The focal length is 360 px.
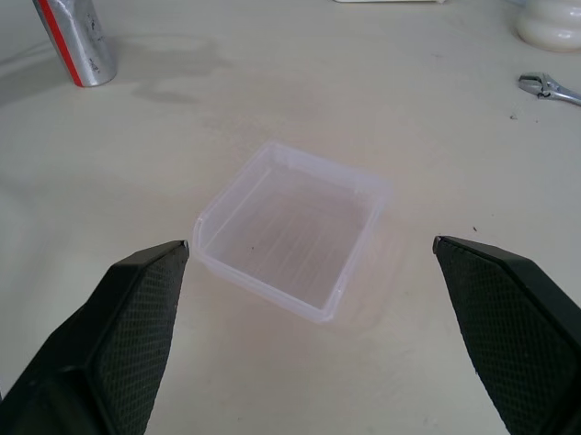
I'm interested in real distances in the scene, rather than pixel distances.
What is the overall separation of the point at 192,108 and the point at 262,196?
151 mm

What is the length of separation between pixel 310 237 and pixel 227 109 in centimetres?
18.4

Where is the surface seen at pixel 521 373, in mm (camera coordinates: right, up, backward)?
(43, -29, -67)

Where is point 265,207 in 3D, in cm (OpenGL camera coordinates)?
(-2.0, 0.8, -28.6)

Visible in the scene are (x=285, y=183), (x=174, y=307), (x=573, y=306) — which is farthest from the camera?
(x=285, y=183)

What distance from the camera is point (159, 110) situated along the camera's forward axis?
0.38 m

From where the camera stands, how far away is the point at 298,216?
0.922 feet

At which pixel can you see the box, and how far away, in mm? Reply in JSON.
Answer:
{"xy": [290, 233], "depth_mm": 270}

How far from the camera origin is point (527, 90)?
0.40 m

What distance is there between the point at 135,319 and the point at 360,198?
24.1cm

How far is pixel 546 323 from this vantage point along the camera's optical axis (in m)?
0.06

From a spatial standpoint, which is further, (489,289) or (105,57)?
(105,57)

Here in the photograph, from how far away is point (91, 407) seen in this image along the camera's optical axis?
57mm

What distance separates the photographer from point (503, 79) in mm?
420

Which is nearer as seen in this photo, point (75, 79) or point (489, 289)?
point (489, 289)

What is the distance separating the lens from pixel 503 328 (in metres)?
0.07

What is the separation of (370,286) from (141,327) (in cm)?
18.9

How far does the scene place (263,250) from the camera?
25.9 centimetres
